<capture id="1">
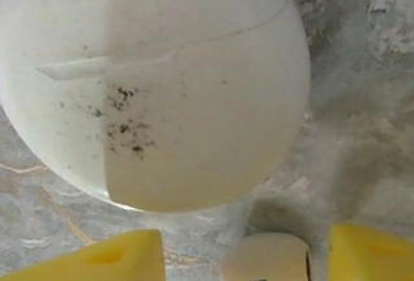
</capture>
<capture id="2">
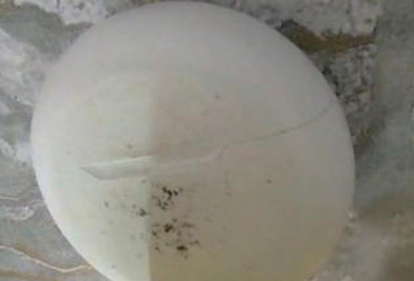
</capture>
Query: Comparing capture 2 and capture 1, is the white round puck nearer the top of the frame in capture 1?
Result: Yes
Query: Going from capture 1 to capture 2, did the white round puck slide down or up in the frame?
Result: Down
